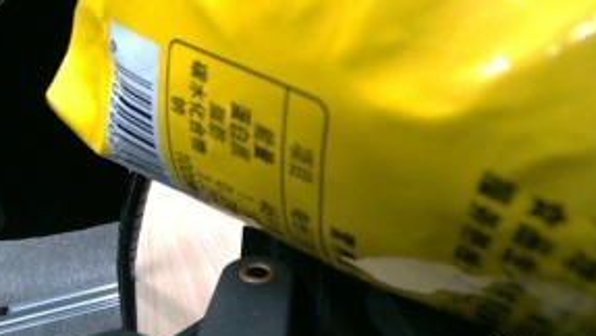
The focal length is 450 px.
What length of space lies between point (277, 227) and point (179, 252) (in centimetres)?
24.0

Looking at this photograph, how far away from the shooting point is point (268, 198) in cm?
6.6

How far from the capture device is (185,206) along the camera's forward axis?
33.9 cm

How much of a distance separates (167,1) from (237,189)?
0.095ft

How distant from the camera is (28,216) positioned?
105.1cm

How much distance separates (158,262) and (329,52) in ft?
0.855

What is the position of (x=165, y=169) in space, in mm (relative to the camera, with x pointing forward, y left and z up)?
(74, 22, 0)

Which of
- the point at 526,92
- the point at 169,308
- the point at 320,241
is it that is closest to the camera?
the point at 526,92

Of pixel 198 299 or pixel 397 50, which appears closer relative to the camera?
pixel 397 50

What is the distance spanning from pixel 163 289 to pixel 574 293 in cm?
24.6

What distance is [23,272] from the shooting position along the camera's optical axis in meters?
1.244

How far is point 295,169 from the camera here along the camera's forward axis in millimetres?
61

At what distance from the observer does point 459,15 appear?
49mm

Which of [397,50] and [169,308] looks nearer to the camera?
[397,50]

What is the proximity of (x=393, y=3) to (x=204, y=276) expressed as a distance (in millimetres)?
246

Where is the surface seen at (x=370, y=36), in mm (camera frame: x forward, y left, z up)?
(51, -8, 15)

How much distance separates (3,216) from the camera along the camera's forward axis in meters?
0.294

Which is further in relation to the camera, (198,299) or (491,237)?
(198,299)

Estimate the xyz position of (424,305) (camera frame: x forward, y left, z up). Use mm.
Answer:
(70, -19, -21)

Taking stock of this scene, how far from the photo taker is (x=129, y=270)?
288 mm

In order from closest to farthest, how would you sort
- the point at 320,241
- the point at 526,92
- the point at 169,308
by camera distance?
the point at 526,92 < the point at 320,241 < the point at 169,308

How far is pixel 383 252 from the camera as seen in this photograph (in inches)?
2.46
